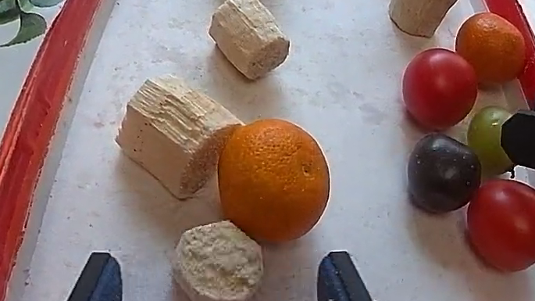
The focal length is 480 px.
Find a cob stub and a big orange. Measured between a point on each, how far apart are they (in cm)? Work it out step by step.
Cob stub: pixel (219, 264), depth: about 12.6 cm
Big orange: pixel (274, 178), depth: about 12.7 cm
Difference in the image plane: about 2.7 cm
Depth difference = 12.7 - 12.6 = 0.1 cm
Distance = sqrt(difference in the image plane^2 + depth difference^2) = sqrt(2.7^2 + 0.1^2) = 2.7 cm
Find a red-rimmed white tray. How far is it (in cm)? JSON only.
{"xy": [24, 127], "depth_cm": 13.1}
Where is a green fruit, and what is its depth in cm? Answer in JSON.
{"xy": [486, 137], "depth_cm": 17.0}
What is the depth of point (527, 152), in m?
0.140
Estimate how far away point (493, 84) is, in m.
0.200
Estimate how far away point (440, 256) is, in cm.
15.6
